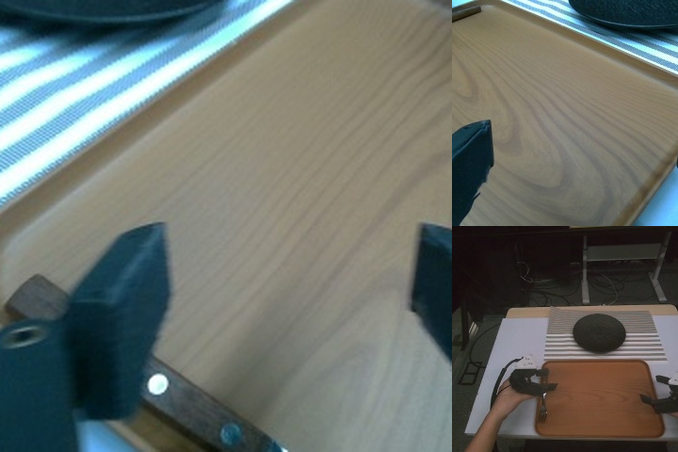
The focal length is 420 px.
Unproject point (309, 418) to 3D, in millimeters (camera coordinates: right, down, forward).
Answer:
(29, 66, 140)

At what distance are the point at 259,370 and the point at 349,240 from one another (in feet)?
0.24

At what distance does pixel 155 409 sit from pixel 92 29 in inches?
9.02

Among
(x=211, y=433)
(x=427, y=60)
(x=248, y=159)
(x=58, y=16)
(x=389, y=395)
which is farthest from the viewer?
(x=427, y=60)

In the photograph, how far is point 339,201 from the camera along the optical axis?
0.644ft

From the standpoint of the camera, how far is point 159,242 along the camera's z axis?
9.4 cm

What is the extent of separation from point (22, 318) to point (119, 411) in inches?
3.57

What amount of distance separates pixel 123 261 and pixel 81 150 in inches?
4.80

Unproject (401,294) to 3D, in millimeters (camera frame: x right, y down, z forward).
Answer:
(74, 29, 170)

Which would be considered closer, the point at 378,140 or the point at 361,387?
the point at 361,387

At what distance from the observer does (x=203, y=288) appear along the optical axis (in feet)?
0.54

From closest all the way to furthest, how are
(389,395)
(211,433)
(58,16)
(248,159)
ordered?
1. (211,433)
2. (389,395)
3. (248,159)
4. (58,16)

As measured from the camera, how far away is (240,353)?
15.1 cm

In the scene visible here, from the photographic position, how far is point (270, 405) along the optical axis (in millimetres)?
142

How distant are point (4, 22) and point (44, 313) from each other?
0.20 m

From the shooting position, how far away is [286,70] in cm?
25.3

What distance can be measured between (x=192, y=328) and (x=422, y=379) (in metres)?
0.09

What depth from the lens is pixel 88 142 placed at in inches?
8.25

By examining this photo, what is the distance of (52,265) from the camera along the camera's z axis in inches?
6.51

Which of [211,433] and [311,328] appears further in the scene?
[311,328]

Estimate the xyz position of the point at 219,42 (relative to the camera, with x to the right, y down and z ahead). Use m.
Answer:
(-0.004, -0.118, 0.269)

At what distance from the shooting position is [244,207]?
7.45 inches
